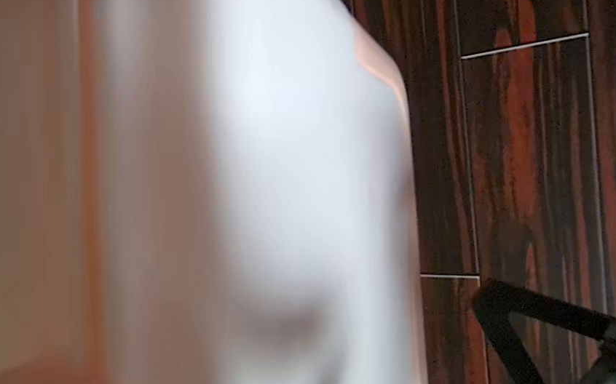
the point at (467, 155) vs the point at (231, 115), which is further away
point at (467, 155)
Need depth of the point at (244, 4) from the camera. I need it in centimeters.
7.7
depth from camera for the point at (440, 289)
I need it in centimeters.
60.5
